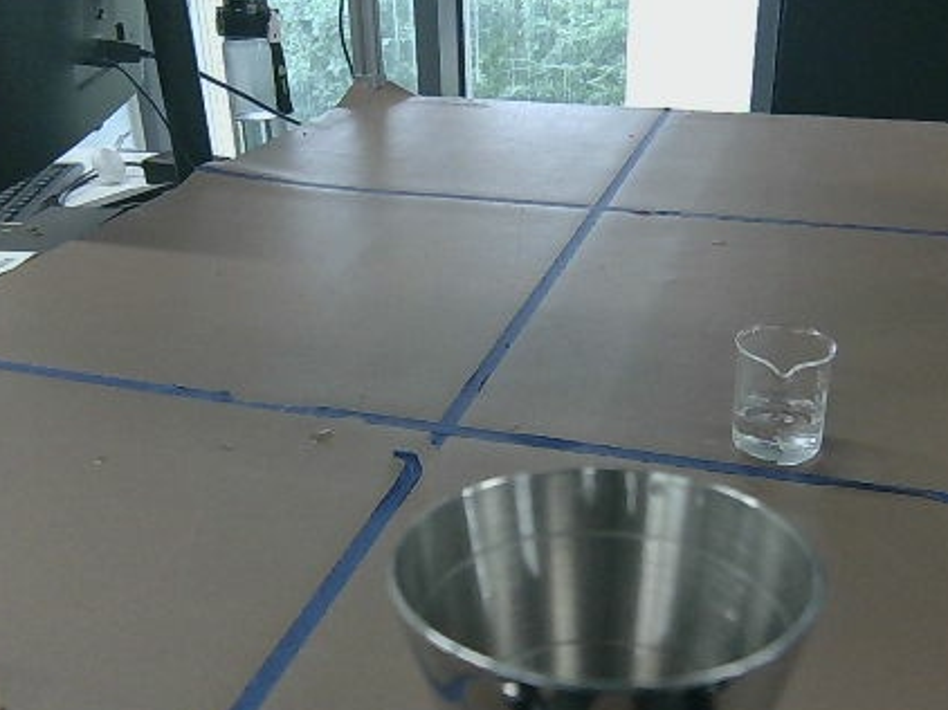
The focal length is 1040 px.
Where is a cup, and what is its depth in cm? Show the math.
Pixel: (780, 421)
Edge pixels: (735, 390), (824, 399)
Apparent size = sqrt((824 - 735)**2 + (399 - 390)**2) = 89 px
Physical size ~ 4.4 cm
Distance = focal length * physical size / apparent size = 1040 * 4.4 / 89 = 51.4 cm
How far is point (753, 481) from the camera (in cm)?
52.0
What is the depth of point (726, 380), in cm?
61.8
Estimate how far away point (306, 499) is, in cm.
51.1
